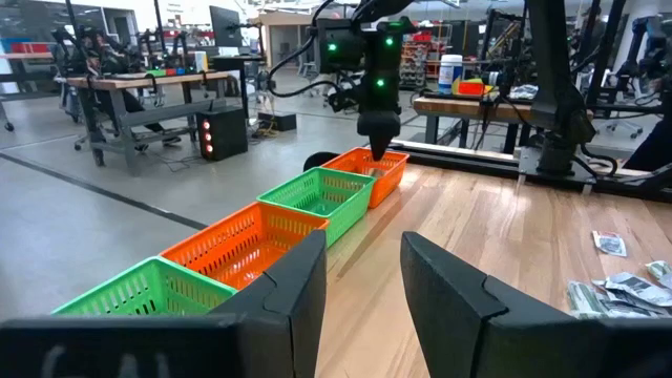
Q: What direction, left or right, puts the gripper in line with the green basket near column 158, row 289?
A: left
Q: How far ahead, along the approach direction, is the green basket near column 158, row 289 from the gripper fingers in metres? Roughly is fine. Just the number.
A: 0.17
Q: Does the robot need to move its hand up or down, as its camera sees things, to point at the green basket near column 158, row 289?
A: down
